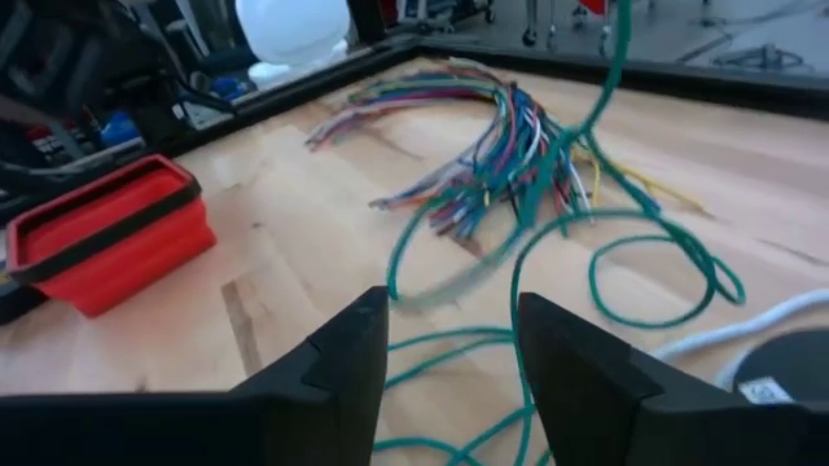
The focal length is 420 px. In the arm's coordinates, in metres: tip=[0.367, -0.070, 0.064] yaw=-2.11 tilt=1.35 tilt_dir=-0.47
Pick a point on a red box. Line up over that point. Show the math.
Red box: pixel (105, 238)
Spot straight below the gripper: (502, 448)
Error right in the picture ≈ -0.216 m
Error up in the picture ≈ 0.132 m
Picture right, in the arm's axes = (cos(yaw), sin(yaw)) = (cos(-2.11), sin(-2.11)) = (-0.513, -0.858)
Picture up, in the arm's axes = (-sin(yaw), cos(yaw)) = (0.858, -0.513)
Move = error right × picture right + error up × picture up = -0.216 × (-0.513, -0.858) + 0.132 × (0.858, -0.513) = (0.224, 0.118) m
Goal = tip + move = (0.367, -0.070) + (0.224, 0.118) = (0.591, 0.048) m
Distance to move = √(0.224² + 0.118²) = 0.253 m
Lined up before moving (within 0.02 m)? 0.253 ≥ 0.02, so no
